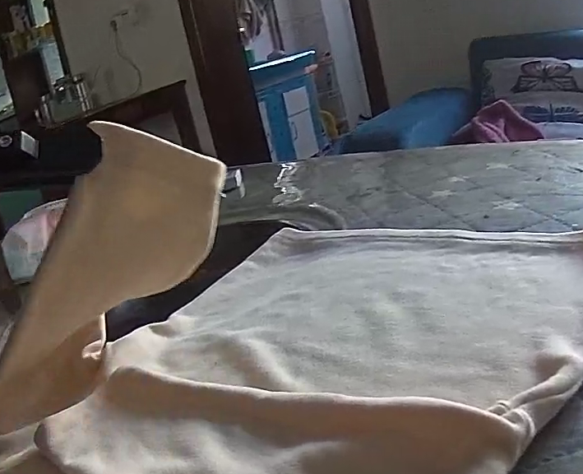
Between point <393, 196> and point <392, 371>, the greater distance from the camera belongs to point <393, 196>.
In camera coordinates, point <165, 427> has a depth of 10.4 inches.
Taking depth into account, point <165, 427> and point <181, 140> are 103.5 inches apart.
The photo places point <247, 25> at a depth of 151.5 inches.
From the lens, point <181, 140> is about 110.1 inches away.
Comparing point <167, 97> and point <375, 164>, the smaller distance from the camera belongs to point <375, 164>.
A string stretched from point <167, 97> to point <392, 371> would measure 102.2 inches.
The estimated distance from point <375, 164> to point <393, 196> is 5.4 inches.
